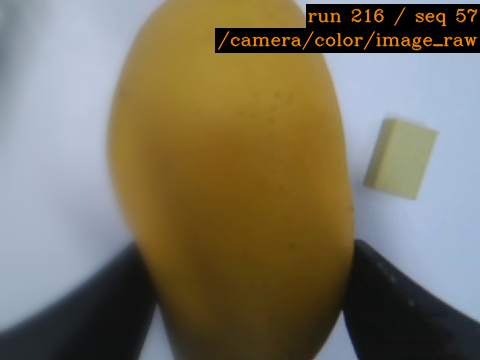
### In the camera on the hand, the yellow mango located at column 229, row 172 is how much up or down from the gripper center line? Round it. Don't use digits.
up: four centimetres

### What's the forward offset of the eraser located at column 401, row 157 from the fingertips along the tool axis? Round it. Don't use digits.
five centimetres

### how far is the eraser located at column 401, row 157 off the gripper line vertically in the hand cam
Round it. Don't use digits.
up: two centimetres

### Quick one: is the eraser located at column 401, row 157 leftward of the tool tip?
no

